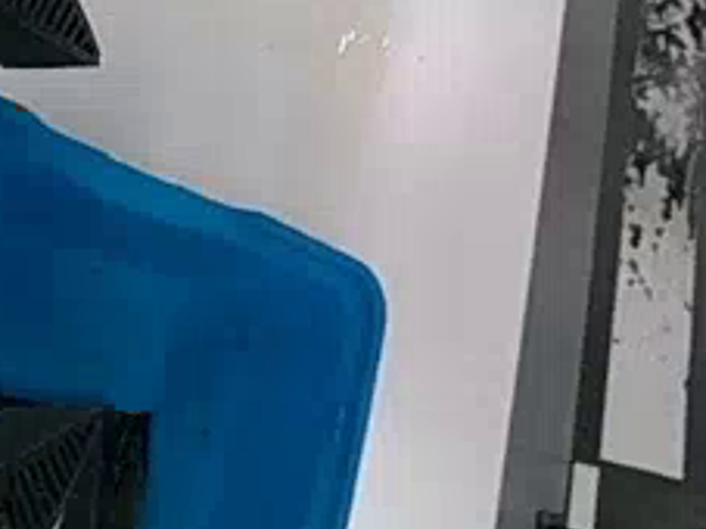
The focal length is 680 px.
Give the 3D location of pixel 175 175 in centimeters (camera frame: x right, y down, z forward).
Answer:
(-8.6, -4.3, 32.4)

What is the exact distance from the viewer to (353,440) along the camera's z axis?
28.2 cm

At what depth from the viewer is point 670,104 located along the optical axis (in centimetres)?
216.6

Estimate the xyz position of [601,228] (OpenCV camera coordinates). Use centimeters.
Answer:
(68.2, -10.1, 187.2)

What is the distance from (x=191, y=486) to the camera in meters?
0.31

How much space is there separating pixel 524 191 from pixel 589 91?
159.1cm

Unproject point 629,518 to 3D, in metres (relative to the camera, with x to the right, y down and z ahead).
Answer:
(0.722, 0.663, 1.809)

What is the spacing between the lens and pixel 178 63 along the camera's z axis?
0.33 m

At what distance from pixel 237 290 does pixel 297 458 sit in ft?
0.26

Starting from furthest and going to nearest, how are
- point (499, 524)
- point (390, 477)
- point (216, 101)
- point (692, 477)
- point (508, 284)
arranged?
point (692, 477), point (499, 524), point (508, 284), point (390, 477), point (216, 101)

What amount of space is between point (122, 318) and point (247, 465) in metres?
0.09

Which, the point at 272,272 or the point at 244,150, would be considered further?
the point at 244,150

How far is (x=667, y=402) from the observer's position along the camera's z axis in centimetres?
197.4

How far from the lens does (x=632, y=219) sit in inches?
77.50

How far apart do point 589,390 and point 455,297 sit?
146.9 centimetres

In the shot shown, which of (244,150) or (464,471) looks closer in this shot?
(244,150)

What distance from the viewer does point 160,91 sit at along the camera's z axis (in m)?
0.32

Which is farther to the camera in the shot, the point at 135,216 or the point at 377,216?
the point at 377,216

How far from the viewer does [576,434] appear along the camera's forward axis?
5.608 feet

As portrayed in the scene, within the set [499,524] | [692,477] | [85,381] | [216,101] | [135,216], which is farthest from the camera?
[692,477]

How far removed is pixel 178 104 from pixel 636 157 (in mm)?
1936

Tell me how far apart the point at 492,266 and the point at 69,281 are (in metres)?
0.27

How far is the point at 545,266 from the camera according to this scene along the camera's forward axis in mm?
1709
